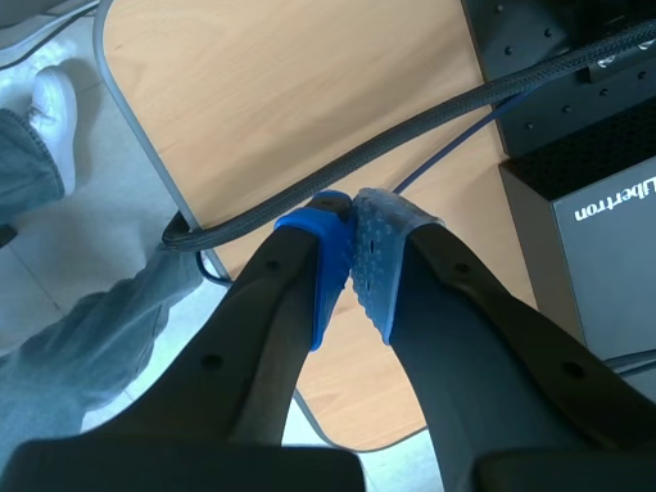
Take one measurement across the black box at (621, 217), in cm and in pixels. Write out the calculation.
Physical span ≈ 17.7 cm
Edges: (604, 120), (645, 350)
Apparent span = sqrt((645 - 604)^2 + (350 - 120)^2) = 234 px
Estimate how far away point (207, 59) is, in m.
0.341
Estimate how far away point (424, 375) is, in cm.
9.9
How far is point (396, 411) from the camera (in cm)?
48.3
